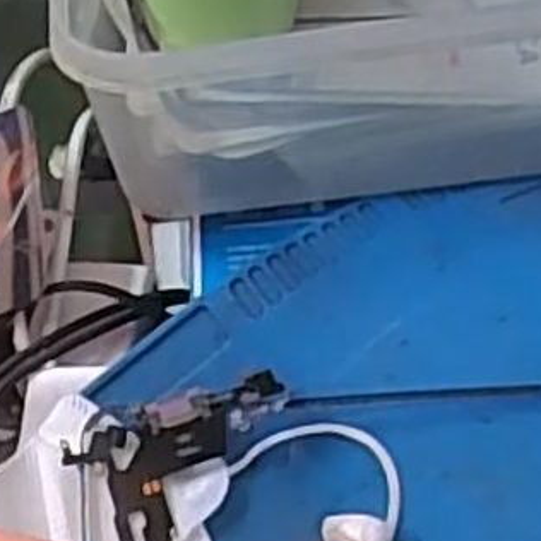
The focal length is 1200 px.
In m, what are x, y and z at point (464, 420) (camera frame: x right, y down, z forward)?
(0.055, 0.043, 0.354)

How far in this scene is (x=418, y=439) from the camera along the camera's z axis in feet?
1.174

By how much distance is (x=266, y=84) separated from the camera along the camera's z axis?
383mm

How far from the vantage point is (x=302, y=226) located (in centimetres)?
39.1

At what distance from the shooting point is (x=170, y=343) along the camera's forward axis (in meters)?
0.376

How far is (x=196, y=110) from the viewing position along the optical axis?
38.4 cm

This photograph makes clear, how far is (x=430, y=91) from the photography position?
38.9cm

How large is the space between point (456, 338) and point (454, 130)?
0.066 metres

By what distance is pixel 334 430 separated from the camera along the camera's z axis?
0.360m

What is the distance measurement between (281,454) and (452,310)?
0.067 m

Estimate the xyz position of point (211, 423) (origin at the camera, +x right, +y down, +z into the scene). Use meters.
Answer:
(-0.018, 0.046, 0.359)

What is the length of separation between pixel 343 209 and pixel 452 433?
81mm

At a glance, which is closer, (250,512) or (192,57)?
(192,57)

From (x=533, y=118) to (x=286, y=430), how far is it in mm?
123

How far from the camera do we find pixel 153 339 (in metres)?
0.378

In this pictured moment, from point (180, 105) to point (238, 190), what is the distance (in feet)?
0.109

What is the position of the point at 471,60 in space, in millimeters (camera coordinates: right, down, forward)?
(64, -67, 392)

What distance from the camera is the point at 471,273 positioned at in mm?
372

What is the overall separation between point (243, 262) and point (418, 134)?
68 mm
